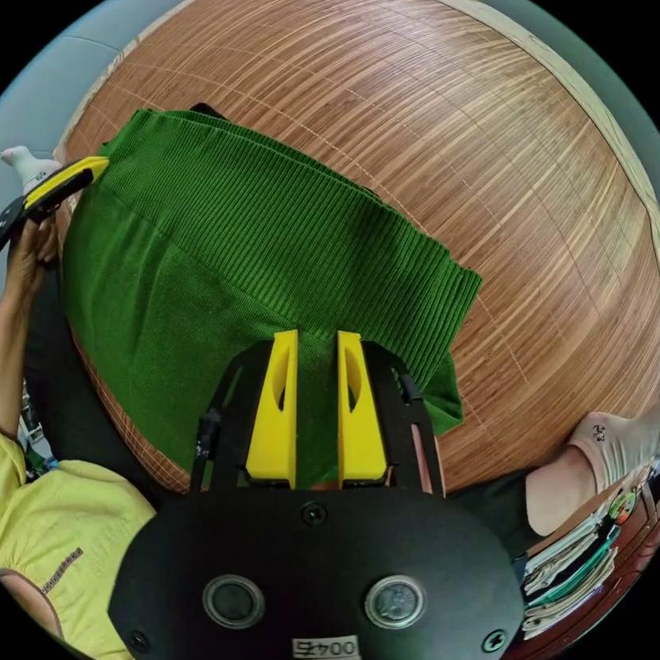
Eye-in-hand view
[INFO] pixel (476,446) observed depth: 19 cm.
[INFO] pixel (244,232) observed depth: 15 cm.
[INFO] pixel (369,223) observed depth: 14 cm.
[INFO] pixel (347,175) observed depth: 15 cm.
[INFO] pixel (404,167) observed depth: 14 cm.
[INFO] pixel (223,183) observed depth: 14 cm.
